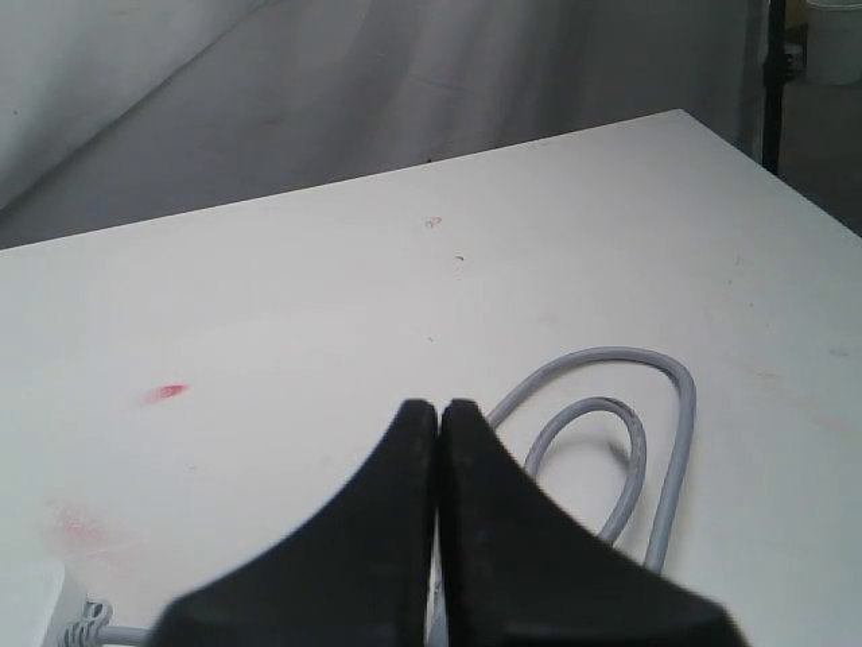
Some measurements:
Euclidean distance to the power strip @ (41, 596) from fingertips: 10.2 in
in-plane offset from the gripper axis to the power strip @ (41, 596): left 6.6 in, down 5.9 in
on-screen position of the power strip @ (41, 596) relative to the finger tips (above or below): below
